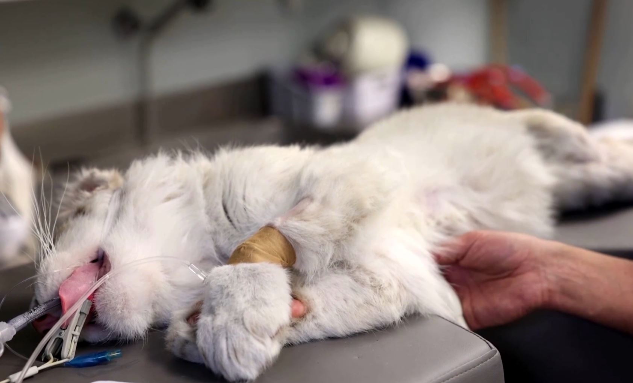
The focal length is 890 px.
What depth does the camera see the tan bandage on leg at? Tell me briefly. Looking through the camera, the tan bandage on leg is about 80.7 cm away.
